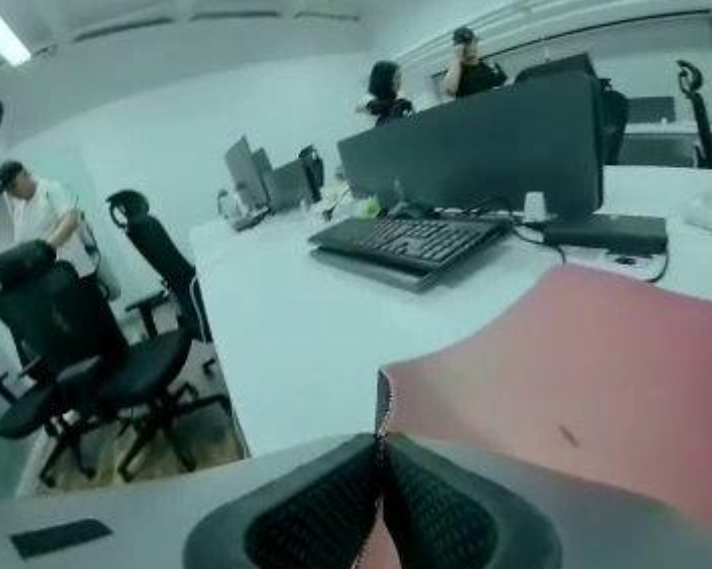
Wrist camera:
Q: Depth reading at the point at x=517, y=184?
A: 0.52 metres.
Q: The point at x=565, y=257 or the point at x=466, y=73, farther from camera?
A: The point at x=466, y=73.
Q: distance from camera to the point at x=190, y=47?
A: 2.98 metres.
